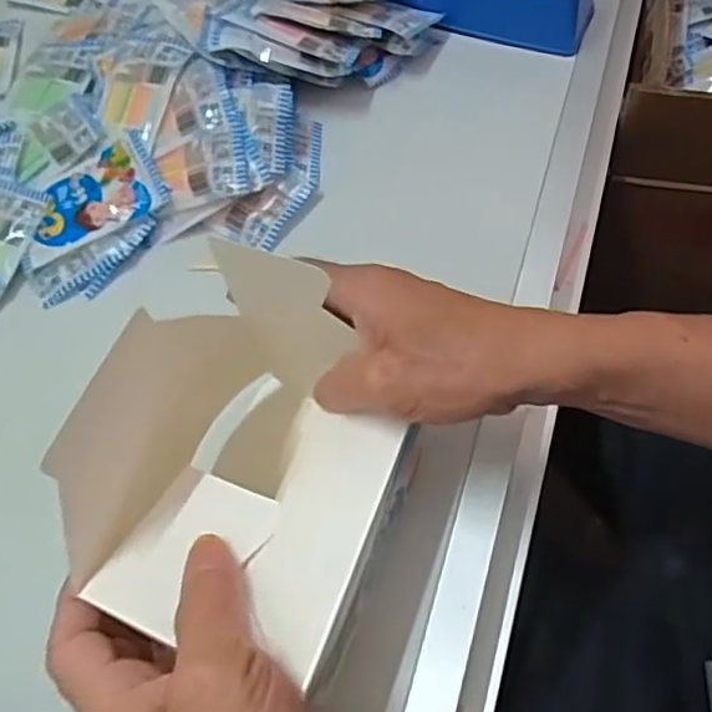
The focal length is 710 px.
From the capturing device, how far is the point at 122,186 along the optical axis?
493 millimetres

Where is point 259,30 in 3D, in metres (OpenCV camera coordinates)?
(-0.067, -0.237, 0.493)

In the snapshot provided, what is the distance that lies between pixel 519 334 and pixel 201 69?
0.329 metres

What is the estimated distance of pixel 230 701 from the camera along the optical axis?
0.272 meters

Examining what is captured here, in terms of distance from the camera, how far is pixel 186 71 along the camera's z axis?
1.639ft

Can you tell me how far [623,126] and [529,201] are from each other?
123mm

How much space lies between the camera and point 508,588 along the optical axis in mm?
437

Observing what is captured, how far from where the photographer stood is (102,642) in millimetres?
325

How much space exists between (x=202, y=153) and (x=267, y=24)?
112 millimetres

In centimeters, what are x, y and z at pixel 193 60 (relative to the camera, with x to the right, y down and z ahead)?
(-11.3, -21.4, 50.0)

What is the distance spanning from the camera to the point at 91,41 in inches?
22.30

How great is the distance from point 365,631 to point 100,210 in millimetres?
312

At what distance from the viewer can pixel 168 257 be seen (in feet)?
1.861

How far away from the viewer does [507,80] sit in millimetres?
563

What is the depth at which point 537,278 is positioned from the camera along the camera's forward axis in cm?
72.3

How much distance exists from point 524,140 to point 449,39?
0.116 metres

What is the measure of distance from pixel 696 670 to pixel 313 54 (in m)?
0.466

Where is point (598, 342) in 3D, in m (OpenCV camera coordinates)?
(0.107, -0.007, 0.299)
